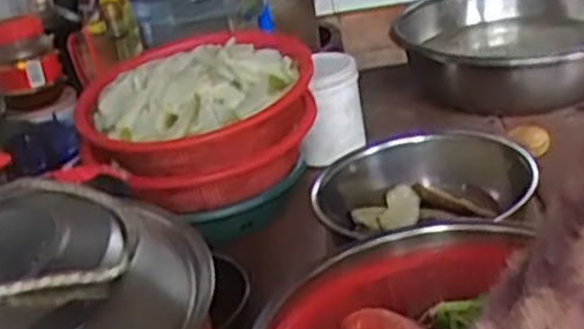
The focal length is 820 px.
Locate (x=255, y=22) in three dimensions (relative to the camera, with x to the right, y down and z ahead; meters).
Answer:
(-0.050, -0.195, 1.124)

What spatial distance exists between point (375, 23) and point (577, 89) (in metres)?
1.114

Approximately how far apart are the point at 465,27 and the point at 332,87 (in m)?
0.361

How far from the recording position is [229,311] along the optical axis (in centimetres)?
75.8

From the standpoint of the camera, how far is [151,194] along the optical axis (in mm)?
865

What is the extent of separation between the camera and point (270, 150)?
0.898m

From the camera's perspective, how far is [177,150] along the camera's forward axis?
0.859 meters

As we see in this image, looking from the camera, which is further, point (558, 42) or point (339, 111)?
point (558, 42)

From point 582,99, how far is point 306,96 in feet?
1.385

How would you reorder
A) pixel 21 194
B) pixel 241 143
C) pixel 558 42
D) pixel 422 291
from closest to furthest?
pixel 21 194
pixel 422 291
pixel 241 143
pixel 558 42

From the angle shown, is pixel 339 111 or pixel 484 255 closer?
pixel 484 255

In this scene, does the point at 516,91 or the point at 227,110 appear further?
the point at 516,91

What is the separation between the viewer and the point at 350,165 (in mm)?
945

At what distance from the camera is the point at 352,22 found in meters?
2.070

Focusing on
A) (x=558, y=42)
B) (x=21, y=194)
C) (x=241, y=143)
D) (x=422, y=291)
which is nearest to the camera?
(x=21, y=194)

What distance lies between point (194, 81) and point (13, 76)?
0.262 m

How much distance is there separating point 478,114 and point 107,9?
52.9 centimetres

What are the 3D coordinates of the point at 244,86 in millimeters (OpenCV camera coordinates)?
(-54, -88, 921)

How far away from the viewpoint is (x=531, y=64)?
1.095 m

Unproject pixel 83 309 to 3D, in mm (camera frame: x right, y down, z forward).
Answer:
(-116, 81, 463)

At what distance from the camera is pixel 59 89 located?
1.084m

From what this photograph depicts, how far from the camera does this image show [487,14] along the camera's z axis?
1.300 meters

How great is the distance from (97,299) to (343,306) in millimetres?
287
